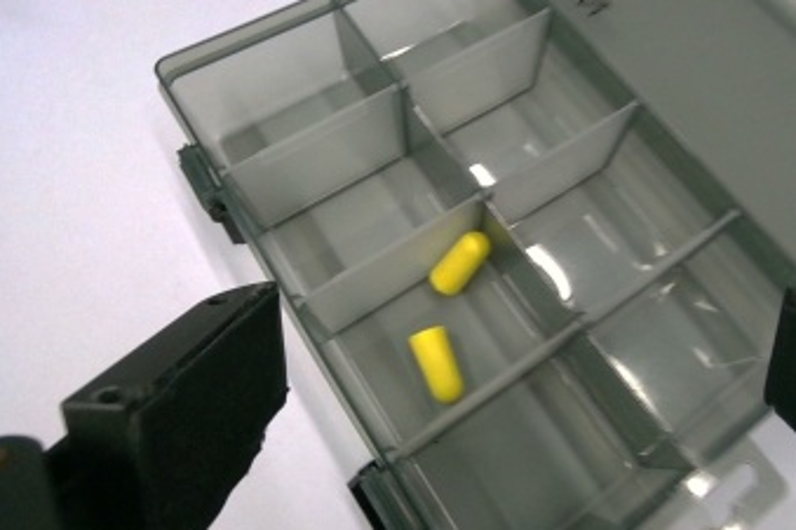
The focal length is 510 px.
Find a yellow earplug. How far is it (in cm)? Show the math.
Position in the image: (454, 268)
Edges: (438, 289), (485, 236)
Apparent span = √((485 − 438)² + (289 − 236)²) = 71 px
True span ≈ 2.5 cm
Distance from the camera = focal length × true span ÷ apparent span = 510 × 2.5 ÷ 71 = 18.0 cm
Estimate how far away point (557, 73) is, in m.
0.22
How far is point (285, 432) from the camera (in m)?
0.17
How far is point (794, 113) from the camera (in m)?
0.22
